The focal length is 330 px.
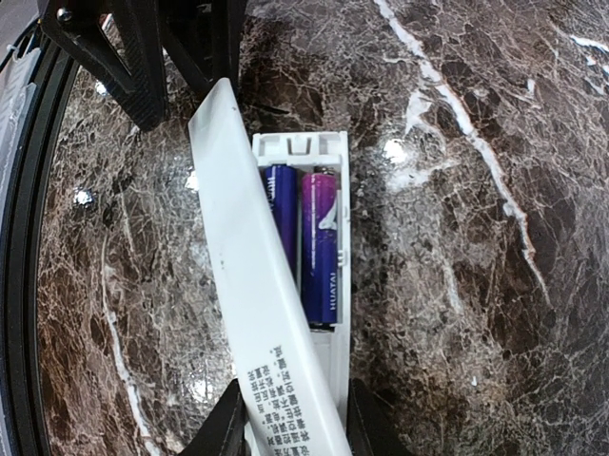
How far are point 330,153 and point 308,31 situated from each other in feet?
0.27

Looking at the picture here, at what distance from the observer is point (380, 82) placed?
0.12 m

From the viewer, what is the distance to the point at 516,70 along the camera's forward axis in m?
0.11

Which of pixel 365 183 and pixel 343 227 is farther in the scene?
pixel 365 183

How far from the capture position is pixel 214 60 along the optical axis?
0.12 metres

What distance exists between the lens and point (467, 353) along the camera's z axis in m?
0.09

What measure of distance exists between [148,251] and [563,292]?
163 millimetres

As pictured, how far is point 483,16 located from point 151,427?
0.24m

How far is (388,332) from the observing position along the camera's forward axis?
101mm

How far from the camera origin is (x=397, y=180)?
110 millimetres

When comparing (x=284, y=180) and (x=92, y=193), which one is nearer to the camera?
(x=284, y=180)

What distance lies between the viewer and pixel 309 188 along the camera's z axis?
9.1cm

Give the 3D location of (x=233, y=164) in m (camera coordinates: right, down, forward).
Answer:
(-0.019, -0.019, 0.096)

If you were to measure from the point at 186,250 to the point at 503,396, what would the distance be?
13.0 centimetres

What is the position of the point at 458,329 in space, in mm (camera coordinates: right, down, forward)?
(54, 33, 95)

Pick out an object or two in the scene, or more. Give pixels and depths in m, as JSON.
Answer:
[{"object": "long thin white cover", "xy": [243, 257], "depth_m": 0.085}, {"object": "white remote control", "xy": [296, 144], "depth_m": 0.095}]

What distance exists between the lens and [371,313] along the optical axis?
0.339ft

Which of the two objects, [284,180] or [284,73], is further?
[284,73]
